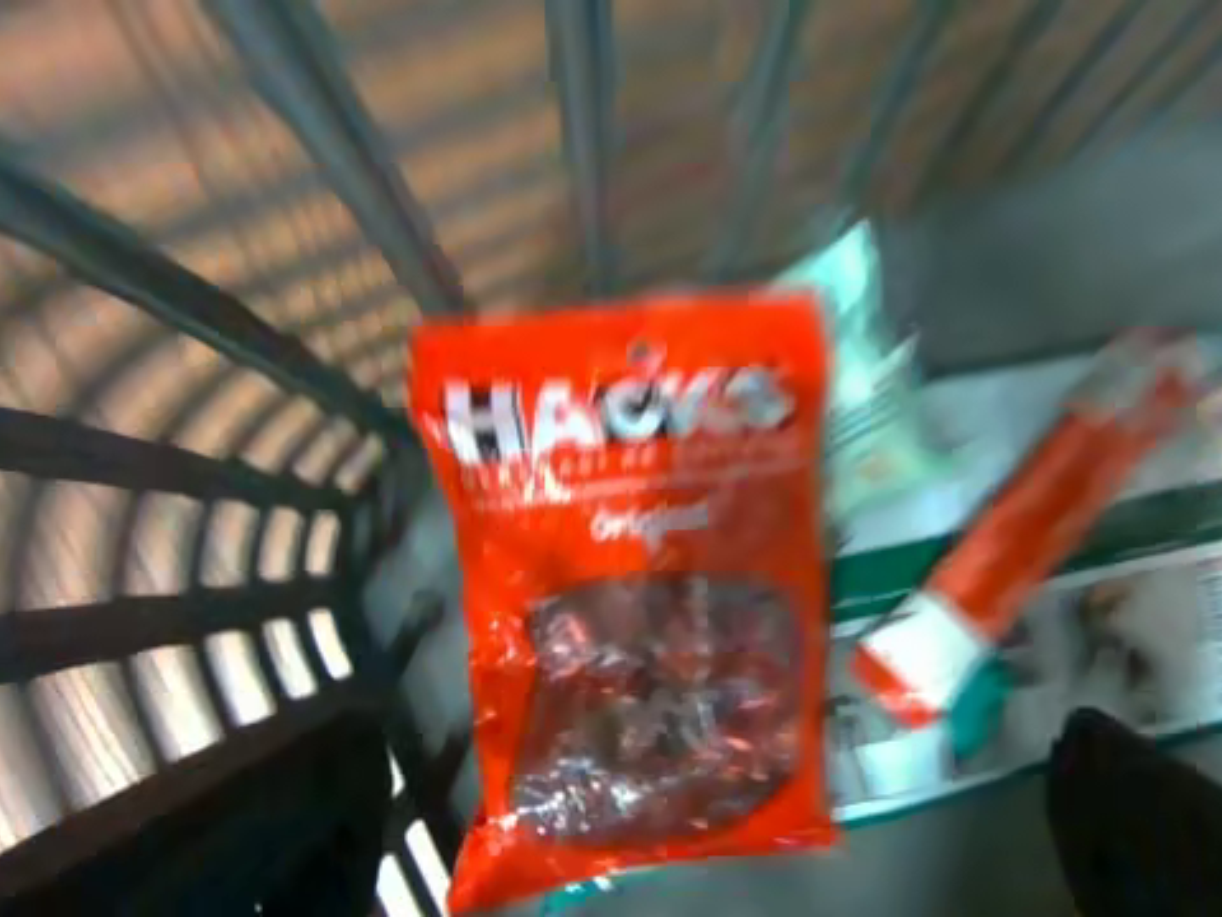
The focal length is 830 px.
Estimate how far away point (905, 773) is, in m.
0.258
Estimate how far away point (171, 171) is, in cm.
10.5
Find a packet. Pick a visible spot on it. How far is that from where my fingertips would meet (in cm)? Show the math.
Where the fingertips would meet: at (704, 752), depth ≈ 9.5 cm
Packet: at (619, 421), depth ≈ 20.6 cm
Forward = object depth - fingertip depth = 20.6 - 9.5 = 11.1 cm
Right of the fingertips ≈ -2.2 cm
Down from the fingertips ≈ -4.3 cm
Total distance = sqrt(forward^2 + right^2 + down^2) = sqrt(11.1^2 + (-2.2)^2 + (-4.3)^2) = 12.1 cm
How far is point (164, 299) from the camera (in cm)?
12.8
